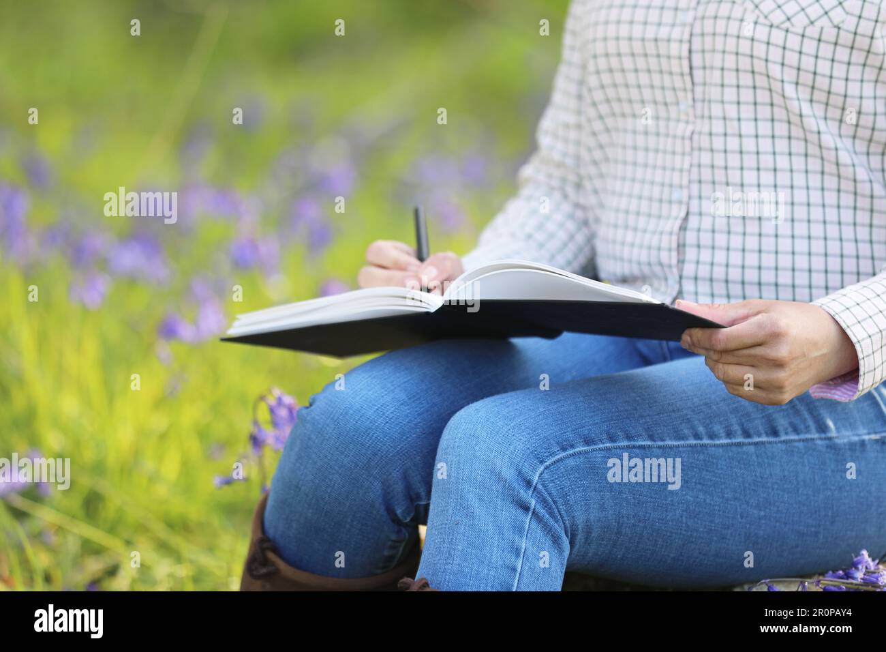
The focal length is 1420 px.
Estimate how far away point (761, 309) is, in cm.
102.3
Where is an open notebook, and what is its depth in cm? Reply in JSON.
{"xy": [464, 313], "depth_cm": 107.5}
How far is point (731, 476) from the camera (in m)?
1.069
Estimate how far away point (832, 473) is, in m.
1.086
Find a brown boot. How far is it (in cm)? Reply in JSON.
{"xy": [298, 580], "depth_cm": 113.2}
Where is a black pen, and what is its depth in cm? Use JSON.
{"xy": [421, 234], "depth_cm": 125.6}
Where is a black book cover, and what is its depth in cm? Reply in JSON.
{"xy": [484, 324], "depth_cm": 114.0}
